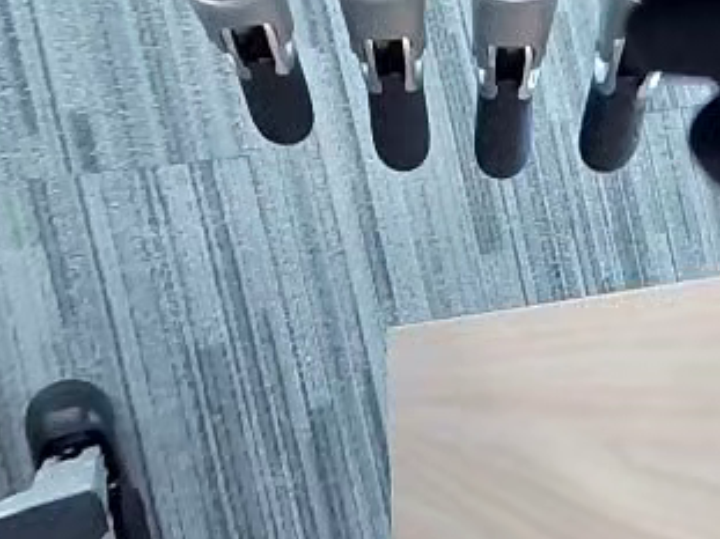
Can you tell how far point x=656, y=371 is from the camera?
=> about 10.4 in
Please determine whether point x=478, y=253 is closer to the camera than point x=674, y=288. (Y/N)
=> N
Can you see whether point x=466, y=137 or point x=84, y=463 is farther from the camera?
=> point x=466, y=137
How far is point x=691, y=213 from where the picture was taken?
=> about 30.1 in
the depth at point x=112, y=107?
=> about 23.6 in
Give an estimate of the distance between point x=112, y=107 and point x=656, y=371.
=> about 19.2 in
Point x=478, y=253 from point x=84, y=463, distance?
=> about 14.8 in
